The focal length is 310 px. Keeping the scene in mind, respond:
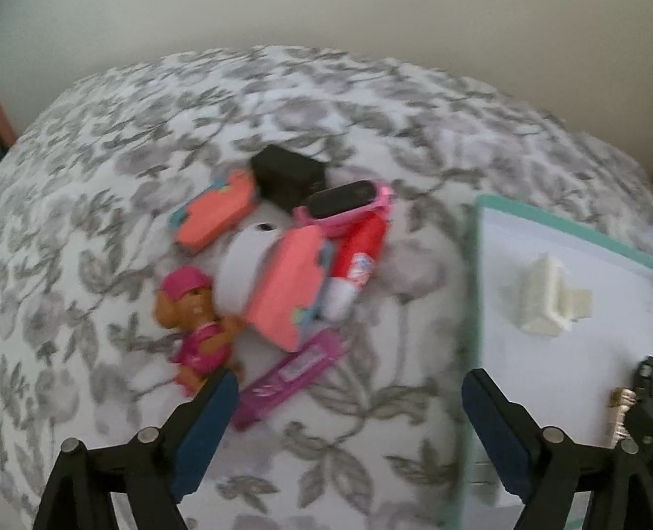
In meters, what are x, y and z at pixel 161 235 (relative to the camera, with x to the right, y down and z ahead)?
(-0.131, -0.025, 0.217)

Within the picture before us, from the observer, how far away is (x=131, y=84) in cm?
37.4

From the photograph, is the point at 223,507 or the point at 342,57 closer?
the point at 223,507

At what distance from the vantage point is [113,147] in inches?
11.19

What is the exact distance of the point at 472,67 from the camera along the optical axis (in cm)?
35.3

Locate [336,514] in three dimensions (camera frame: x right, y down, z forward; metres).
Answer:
(0.003, 0.137, 0.128)

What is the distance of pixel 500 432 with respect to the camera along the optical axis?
0.230 feet

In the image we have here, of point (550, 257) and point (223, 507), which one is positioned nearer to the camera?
point (223, 507)

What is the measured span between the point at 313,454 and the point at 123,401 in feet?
0.431

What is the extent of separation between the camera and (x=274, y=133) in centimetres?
26.7

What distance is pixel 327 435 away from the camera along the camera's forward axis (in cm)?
15.2

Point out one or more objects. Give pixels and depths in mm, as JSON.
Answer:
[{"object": "purple flat bar", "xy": [289, 378], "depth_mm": 158}, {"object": "puppy figurine", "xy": [194, 325], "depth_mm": 156}, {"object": "small black box", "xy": [286, 174], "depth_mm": 192}, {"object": "coral slab", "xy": [284, 293], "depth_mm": 154}, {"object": "red-and-white tube", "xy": [357, 261], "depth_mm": 181}, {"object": "pink watch", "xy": [344, 201], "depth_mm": 173}]

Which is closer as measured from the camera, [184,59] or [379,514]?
[379,514]

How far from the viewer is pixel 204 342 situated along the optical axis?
0.497 ft

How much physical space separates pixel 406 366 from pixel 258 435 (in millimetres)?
96

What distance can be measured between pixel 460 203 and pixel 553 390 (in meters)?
0.161

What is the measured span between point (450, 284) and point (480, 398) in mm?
118

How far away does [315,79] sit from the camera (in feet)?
1.062
